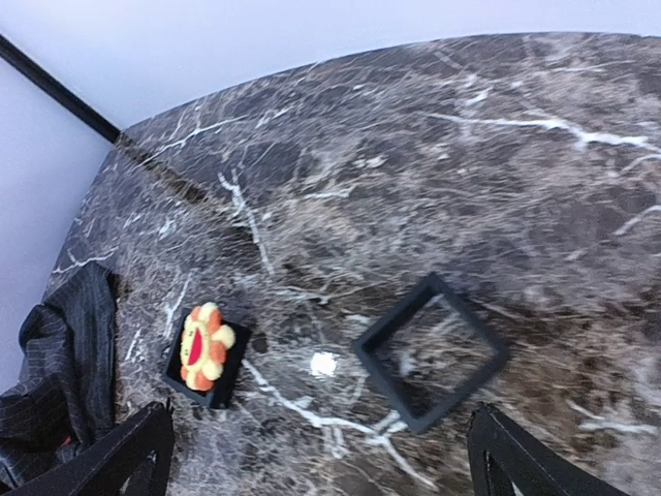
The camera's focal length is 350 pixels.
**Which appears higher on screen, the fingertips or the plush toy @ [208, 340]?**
The plush toy @ [208, 340] is higher in the photo.

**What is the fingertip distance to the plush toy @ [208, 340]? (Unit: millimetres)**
It measures 171 millimeters.

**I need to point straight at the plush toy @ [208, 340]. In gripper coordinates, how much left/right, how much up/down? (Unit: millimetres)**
Move the gripper 83 millimeters left and 78 millimeters down.

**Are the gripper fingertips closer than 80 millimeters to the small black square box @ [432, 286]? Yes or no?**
no

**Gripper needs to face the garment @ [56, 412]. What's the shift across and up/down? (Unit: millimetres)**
About 291 millimeters left and 196 millimeters down.

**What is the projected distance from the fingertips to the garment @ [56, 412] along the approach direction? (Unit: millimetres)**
114 millimeters or so.

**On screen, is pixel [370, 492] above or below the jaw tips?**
Pixel [370, 492] appears below the jaw tips in the photo.

